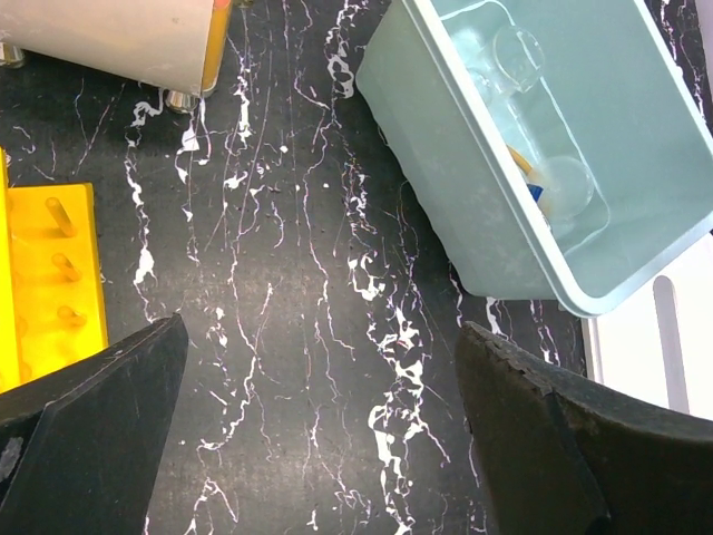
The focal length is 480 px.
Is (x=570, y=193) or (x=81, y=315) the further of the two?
(x=570, y=193)

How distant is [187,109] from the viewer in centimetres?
38.4

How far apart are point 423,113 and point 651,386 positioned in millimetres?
392

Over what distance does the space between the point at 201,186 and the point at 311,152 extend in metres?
0.104

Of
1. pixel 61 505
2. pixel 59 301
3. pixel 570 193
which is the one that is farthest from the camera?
pixel 570 193

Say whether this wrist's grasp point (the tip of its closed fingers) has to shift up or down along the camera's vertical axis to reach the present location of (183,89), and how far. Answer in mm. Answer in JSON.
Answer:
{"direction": "up", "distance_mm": 134}

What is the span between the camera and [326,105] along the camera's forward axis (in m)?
0.445

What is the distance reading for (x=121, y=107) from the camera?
37.2 centimetres

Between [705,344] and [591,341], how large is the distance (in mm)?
166

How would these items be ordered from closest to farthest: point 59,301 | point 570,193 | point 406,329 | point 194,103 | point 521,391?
1. point 521,391
2. point 59,301
3. point 194,103
4. point 406,329
5. point 570,193

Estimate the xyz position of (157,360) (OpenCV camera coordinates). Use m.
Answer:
(-0.052, 0.024, 0.123)

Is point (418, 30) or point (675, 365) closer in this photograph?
point (418, 30)

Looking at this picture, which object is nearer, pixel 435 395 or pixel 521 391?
pixel 521 391

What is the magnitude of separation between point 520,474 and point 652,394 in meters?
0.520

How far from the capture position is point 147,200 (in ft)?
1.214

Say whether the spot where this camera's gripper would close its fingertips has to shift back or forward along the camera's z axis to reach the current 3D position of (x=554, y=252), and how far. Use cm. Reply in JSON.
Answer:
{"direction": "forward", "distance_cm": 18.3}

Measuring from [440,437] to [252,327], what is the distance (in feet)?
0.655

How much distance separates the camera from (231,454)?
36.8 centimetres

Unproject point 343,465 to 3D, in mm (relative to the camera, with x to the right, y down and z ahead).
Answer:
(-11, 166, 402)

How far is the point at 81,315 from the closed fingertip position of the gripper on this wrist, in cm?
25.1

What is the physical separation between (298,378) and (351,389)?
1.93 inches

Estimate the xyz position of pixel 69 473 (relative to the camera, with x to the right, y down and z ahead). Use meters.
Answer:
(-0.050, 0.036, 0.080)

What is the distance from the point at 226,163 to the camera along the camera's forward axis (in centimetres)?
39.9

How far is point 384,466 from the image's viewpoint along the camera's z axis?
1.365 feet

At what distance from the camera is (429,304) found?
45.7 centimetres

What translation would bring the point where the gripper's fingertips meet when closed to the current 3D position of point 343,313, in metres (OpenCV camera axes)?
(0.001, 0.021, 0.273)

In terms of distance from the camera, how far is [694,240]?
390mm
